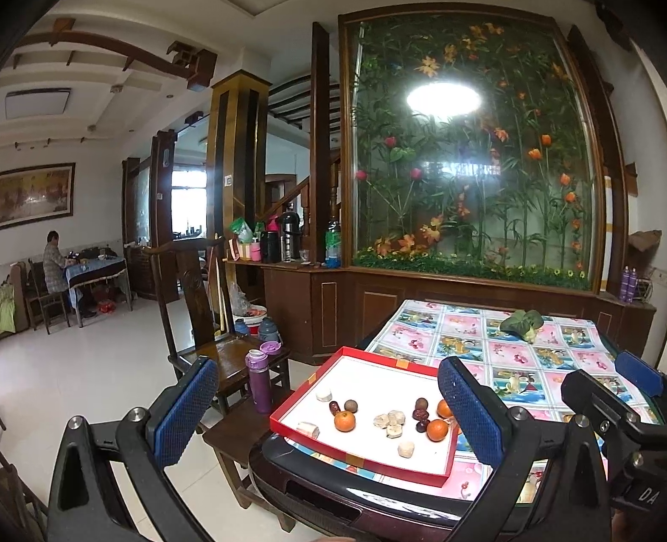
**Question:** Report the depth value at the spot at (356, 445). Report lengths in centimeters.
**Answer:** 30.7 cm

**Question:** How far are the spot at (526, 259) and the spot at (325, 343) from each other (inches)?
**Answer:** 59.8 in

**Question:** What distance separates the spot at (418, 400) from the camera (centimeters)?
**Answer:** 38.1 cm

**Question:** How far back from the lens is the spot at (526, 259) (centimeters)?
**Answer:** 132.9 cm

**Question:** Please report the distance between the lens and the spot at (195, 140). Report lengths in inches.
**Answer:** 149.0 in

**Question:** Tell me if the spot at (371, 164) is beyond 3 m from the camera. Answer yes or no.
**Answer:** no

